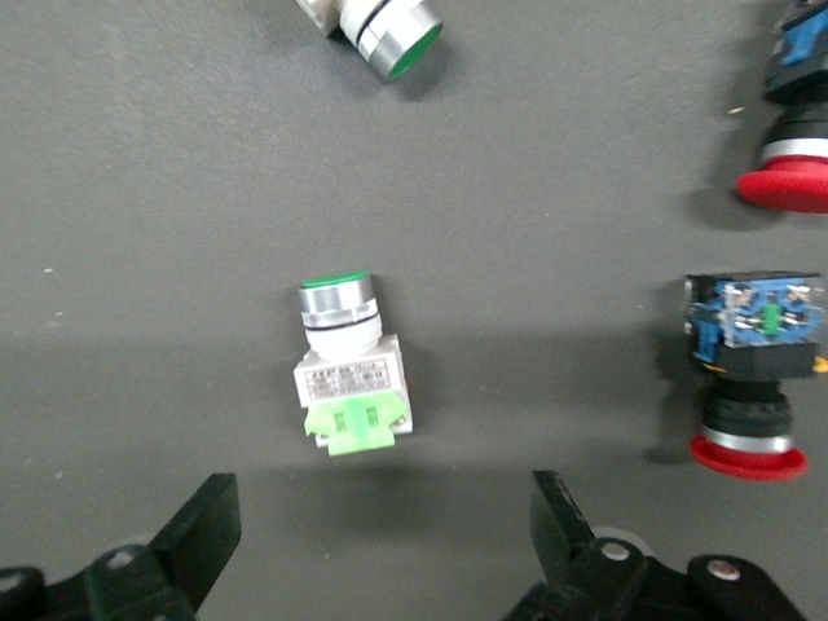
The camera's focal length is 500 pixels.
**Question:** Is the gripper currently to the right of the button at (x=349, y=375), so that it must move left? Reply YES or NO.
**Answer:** YES

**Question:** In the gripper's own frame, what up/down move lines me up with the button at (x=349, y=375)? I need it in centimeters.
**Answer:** Move the gripper 4.0 centimeters up.

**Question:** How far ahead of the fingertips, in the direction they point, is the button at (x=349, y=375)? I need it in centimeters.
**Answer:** Something like 1.5 centimeters.

